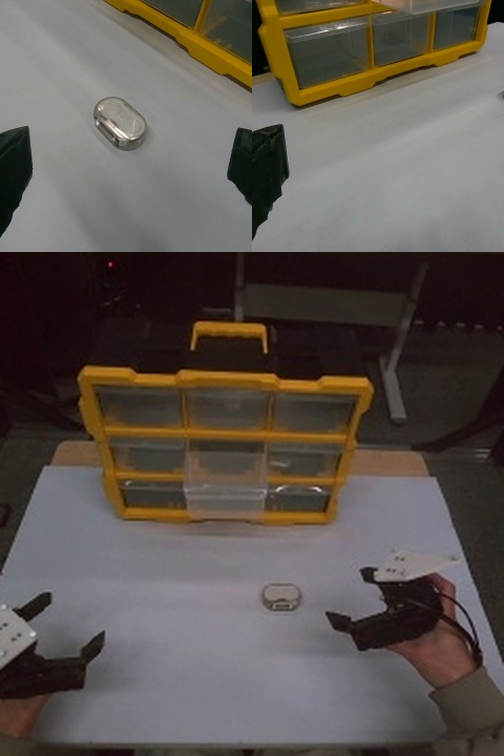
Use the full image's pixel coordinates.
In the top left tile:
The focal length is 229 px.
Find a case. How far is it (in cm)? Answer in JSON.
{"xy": [121, 122], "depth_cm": 23.7}
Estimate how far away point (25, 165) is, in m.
0.083
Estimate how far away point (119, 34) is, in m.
0.343
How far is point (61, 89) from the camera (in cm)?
28.6
